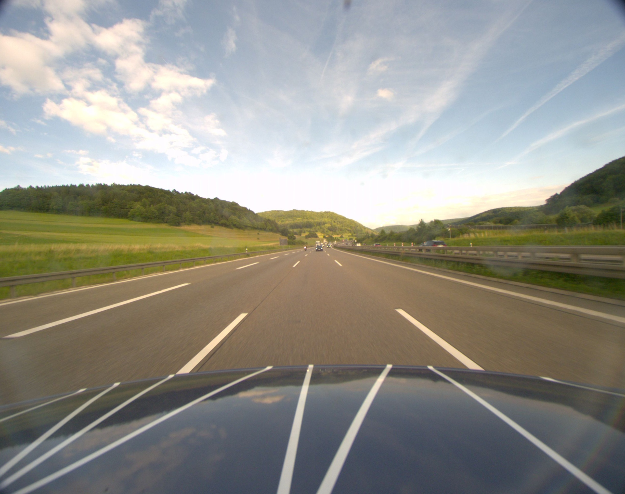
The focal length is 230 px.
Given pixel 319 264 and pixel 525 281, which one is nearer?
pixel 525 281

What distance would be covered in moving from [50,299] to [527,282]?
16.4m

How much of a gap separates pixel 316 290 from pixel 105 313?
6.11 metres

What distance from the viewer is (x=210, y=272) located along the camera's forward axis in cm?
1559

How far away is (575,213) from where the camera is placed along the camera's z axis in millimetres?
57575

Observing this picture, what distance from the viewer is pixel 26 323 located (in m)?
5.45

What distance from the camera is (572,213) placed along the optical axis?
2283 inches

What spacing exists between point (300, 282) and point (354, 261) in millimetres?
12056

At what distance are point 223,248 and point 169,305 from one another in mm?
39127

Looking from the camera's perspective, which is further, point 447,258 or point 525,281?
point 447,258

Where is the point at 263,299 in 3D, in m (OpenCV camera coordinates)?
(-1.56, 1.66, 7.40)

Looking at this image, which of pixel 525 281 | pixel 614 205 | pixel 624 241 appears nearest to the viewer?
pixel 525 281

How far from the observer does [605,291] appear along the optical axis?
5866 millimetres

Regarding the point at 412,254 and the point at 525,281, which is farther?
the point at 412,254

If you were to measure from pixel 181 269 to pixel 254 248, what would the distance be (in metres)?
41.7

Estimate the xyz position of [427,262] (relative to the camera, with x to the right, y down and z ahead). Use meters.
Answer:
(7.34, 1.01, 14.94)

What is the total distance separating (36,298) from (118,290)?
236cm

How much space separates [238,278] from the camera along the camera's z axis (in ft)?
39.8

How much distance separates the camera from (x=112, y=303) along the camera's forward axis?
7.33 m

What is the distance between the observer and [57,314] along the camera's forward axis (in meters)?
6.14

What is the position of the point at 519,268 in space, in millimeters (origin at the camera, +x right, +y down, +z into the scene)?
(7151, 735, 8044)

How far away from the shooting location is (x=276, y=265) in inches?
775

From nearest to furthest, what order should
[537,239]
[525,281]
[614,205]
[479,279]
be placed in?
[525,281], [479,279], [537,239], [614,205]
